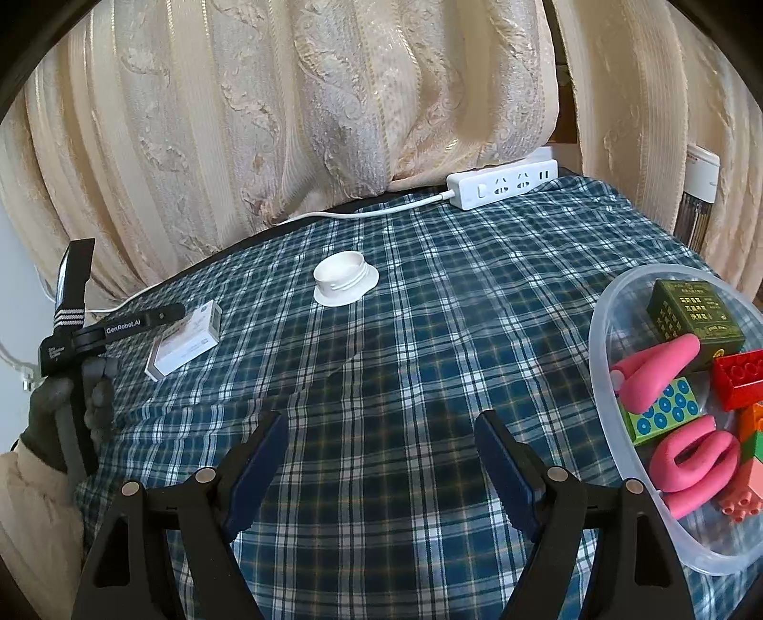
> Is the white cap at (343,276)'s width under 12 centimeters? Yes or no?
Yes.
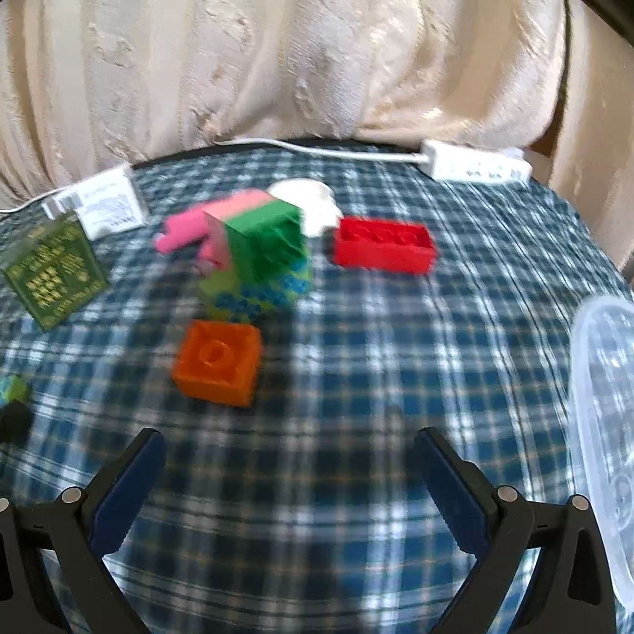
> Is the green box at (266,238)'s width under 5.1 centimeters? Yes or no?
Yes.
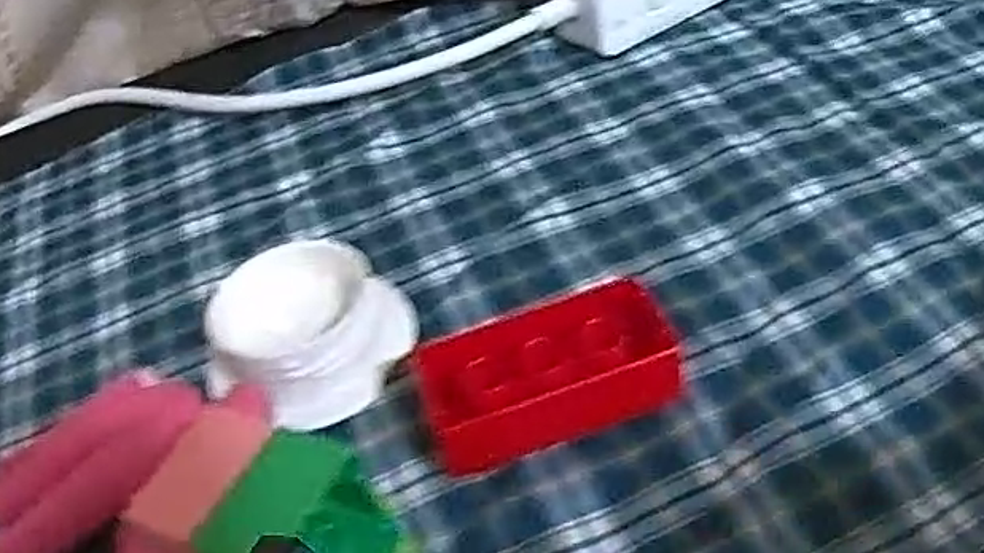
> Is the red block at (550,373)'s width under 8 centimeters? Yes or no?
Yes.
